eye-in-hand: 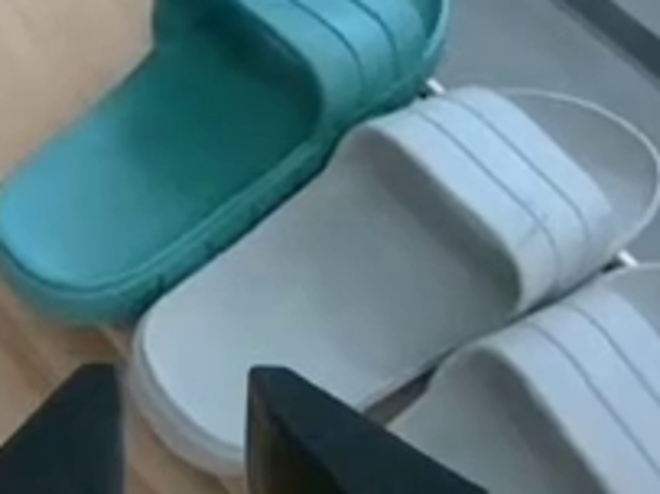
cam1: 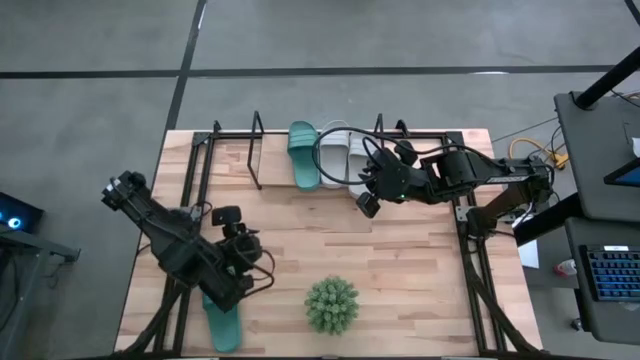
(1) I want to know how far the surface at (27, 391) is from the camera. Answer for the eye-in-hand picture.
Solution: 45.6cm.
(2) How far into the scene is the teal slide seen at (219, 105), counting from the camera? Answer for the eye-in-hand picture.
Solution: 46.9cm.
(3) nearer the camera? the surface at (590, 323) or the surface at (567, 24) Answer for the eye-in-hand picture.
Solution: The surface at (590, 323).
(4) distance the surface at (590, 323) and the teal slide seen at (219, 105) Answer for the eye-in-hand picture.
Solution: 17.6cm.
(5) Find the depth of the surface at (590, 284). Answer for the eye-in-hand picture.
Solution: 45.2cm.
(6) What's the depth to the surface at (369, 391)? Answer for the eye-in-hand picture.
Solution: 41.7cm.
